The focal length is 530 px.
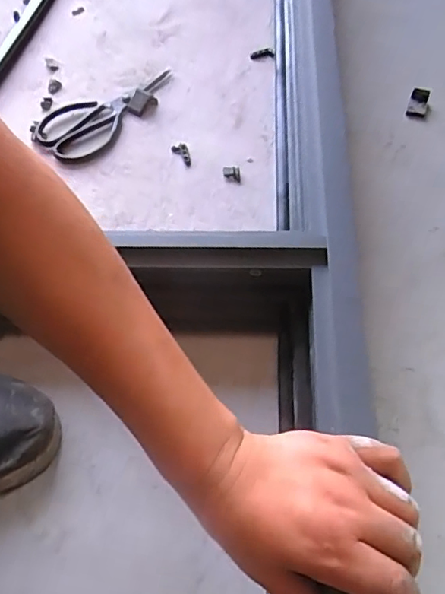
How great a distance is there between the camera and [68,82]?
0.66 m

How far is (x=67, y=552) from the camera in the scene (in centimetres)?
37.9

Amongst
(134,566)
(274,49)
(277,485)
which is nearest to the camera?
(277,485)

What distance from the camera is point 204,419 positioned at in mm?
293

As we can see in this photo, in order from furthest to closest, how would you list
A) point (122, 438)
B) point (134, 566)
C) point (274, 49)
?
point (274, 49) > point (122, 438) > point (134, 566)

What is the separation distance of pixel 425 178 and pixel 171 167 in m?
0.26

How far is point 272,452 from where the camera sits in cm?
30.1

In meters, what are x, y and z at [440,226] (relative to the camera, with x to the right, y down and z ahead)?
(0.212, -0.068, 0.513)

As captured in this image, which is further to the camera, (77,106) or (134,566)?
(77,106)

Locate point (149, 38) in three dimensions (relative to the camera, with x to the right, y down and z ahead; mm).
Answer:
(-94, -331, 703)

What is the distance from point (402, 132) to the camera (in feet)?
1.93

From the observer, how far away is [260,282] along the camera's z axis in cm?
43.3

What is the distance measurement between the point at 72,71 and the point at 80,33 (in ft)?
0.30

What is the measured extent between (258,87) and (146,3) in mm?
252

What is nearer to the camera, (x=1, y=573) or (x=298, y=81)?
(x=1, y=573)

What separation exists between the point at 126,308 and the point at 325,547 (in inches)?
6.31

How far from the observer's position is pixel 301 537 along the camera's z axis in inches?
10.35

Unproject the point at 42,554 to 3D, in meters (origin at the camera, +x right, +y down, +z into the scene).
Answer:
(-0.130, 0.186, 0.379)

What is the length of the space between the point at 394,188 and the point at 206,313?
0.24 meters

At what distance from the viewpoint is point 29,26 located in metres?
0.77

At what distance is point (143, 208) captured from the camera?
54.5 centimetres

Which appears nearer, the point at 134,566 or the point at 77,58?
the point at 134,566

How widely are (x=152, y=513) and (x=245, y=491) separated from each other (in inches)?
5.35
